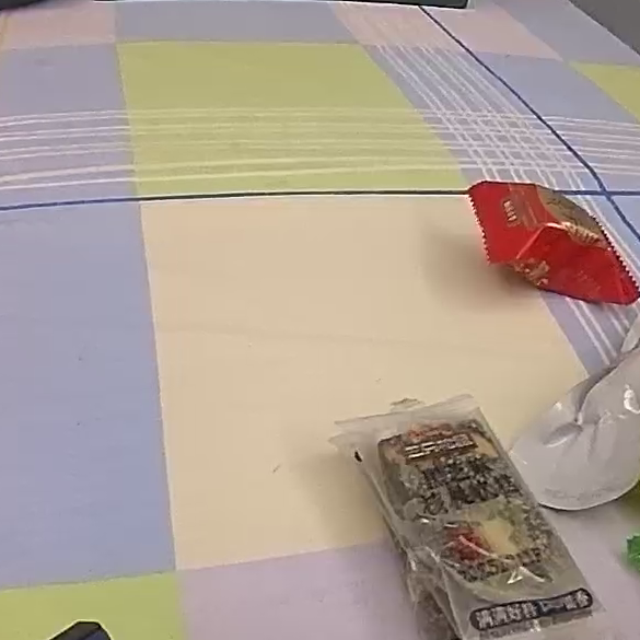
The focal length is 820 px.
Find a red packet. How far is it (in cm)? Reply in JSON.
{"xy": [535, 231], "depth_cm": 29.0}
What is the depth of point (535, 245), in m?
0.29
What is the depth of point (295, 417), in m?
0.25
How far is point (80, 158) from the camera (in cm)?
32.6
